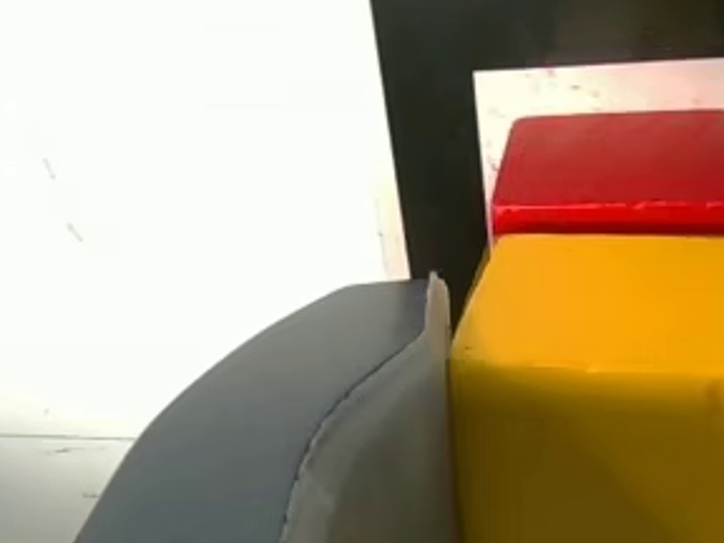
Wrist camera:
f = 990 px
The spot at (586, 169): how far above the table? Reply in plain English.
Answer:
It's 2.5 centimeters up.
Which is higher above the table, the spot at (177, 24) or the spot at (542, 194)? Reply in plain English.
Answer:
It's the spot at (542, 194).
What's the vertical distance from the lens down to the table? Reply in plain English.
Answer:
It's 18.3 centimeters up.
